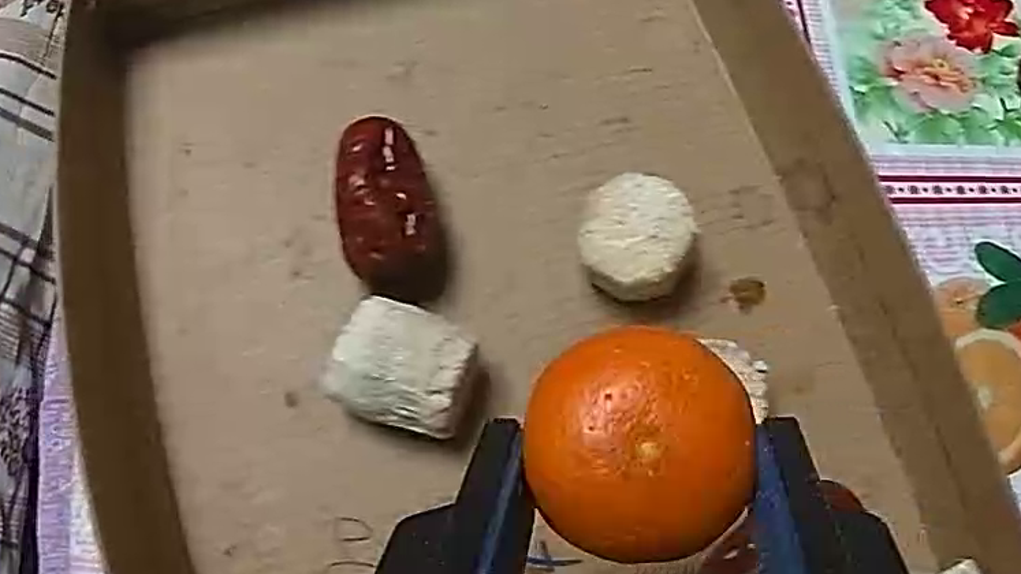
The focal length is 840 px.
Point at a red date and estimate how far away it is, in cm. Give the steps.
Position in the image: (387, 202)
Edges: (337, 222), (434, 199)
Span in the image = sqrt((434 - 337)^2 + (222 - 199)^2) = 100 px
Real span: about 2.6 cm
Distance = focal length * real span / span in the image = 840 * 2.6 / 100 = 21.8 cm
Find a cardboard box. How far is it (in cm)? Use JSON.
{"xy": [561, 23], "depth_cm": 27.0}
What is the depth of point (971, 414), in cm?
20.7
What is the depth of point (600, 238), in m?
0.218
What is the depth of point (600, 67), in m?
0.265
